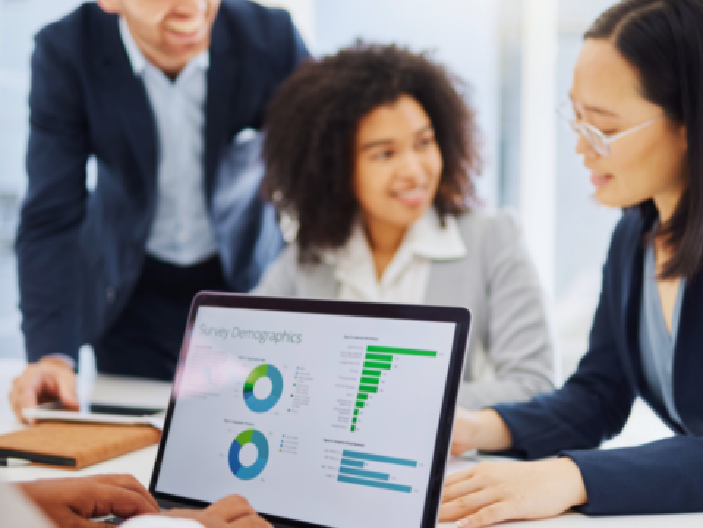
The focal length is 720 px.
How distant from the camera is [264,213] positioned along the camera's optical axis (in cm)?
212

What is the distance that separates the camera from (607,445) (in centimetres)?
135

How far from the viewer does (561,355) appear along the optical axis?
3394mm

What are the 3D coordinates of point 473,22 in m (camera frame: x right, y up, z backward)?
(0.58, 1.14, -3.40)

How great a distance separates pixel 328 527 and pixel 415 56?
1.42 meters

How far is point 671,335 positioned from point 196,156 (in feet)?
4.29

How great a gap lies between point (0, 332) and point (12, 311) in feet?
0.43

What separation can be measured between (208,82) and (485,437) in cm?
123

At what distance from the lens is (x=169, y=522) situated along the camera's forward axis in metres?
0.59

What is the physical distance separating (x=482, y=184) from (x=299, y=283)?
1730 mm

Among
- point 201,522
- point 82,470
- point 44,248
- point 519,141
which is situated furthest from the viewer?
point 519,141

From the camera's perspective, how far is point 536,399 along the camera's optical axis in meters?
1.25

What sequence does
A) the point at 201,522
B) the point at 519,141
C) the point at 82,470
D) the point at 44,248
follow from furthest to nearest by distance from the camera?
the point at 519,141 > the point at 44,248 > the point at 82,470 > the point at 201,522

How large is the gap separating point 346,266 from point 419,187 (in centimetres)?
27

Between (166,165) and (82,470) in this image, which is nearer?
(82,470)

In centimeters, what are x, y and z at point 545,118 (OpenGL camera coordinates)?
(89, 67, -332)

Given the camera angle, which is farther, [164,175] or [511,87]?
[511,87]

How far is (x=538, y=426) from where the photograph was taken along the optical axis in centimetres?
119

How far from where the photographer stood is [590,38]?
1252mm

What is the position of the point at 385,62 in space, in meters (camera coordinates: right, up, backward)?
(0.09, 0.52, -1.86)

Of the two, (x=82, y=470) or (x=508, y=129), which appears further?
(x=508, y=129)

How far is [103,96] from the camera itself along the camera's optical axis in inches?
73.1

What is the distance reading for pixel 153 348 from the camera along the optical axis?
198 centimetres
